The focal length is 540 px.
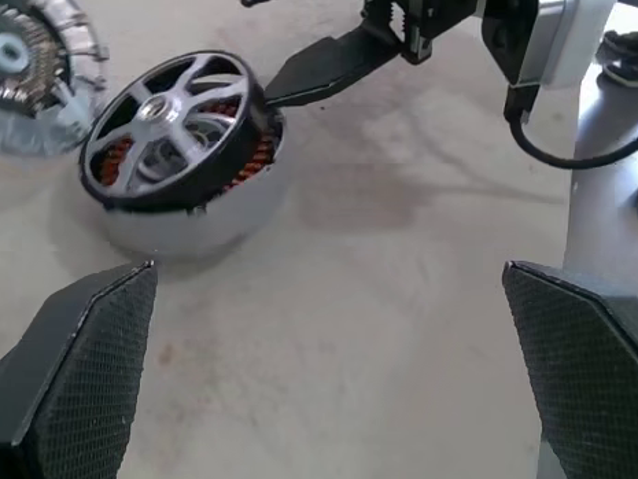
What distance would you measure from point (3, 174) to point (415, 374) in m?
0.205

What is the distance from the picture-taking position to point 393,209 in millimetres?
270

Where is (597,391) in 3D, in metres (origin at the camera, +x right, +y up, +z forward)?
(0.038, -0.021, 0.076)

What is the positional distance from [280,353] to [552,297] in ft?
0.460

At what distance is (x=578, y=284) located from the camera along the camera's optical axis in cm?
8.5

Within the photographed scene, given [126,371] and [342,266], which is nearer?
[126,371]

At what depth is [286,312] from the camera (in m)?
0.226

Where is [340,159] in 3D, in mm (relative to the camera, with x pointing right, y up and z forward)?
(12, 42, 285)

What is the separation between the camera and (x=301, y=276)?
0.779 ft

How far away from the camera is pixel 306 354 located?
21.6 centimetres

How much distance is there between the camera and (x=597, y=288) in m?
0.083

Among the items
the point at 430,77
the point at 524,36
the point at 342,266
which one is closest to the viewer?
the point at 524,36

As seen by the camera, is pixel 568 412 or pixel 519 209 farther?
pixel 519 209

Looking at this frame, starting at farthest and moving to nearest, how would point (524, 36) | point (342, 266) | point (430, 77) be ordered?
point (430, 77) > point (342, 266) > point (524, 36)

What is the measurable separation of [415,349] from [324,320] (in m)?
0.039

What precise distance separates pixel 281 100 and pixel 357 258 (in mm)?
78

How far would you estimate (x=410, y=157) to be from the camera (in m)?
0.294

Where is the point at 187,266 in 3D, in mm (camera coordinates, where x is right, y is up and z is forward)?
(-57, -12, 230)

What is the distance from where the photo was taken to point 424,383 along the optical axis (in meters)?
0.217

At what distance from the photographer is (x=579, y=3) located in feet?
0.620

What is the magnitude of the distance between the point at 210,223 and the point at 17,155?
0.248 feet

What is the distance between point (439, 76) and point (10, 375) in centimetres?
32.6

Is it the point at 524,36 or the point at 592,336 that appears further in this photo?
the point at 524,36
